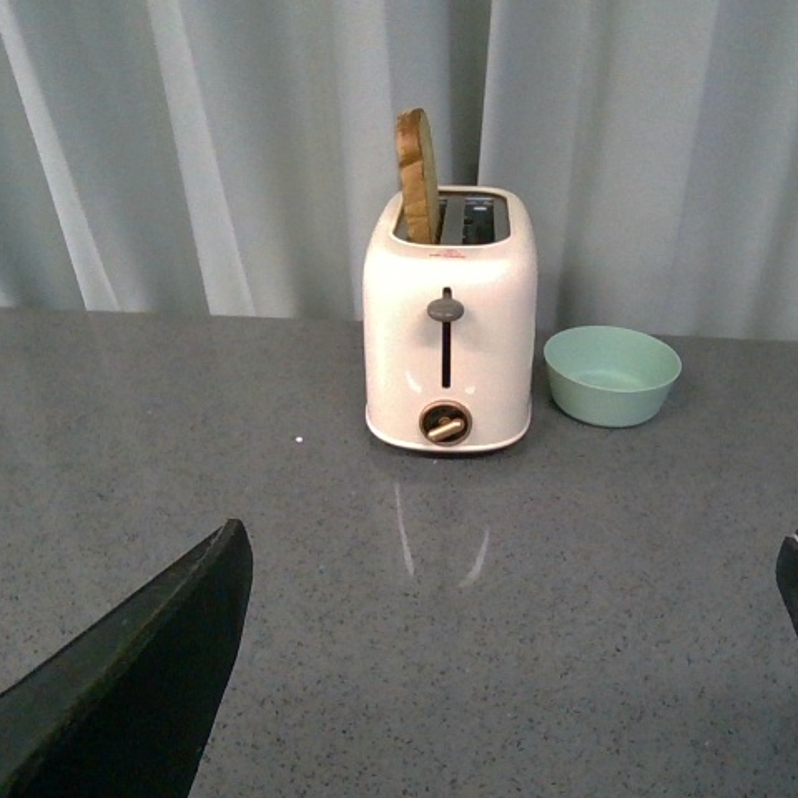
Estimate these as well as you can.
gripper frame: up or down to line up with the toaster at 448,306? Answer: Down
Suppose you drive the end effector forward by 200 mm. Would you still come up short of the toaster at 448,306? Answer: Yep
